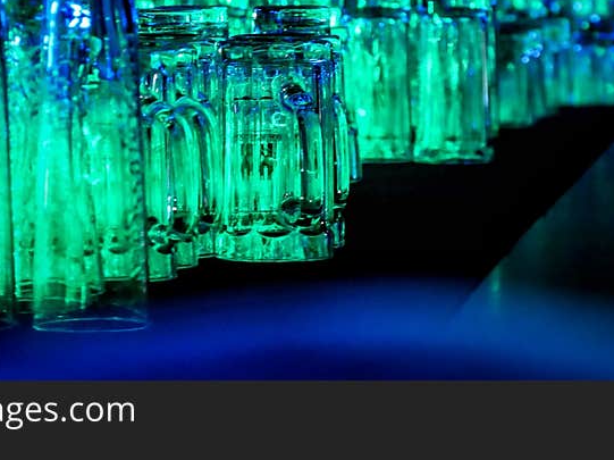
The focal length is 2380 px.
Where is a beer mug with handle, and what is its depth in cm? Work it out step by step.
Position in the image: (275, 149)
Endpoints: (275, 35), (277, 260)
Span in the image = √((277 - 275)² + (260 - 35)²) = 225 px
True span ≈ 13.9 cm
Distance = focal length × true span / span in the image = 2380 × 13.9 / 225 = 147.0 cm
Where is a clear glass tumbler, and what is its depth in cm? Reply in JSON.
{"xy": [90, 135], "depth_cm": 128.1}
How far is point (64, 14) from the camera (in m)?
1.278
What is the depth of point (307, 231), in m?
1.482
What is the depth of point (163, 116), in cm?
140.7
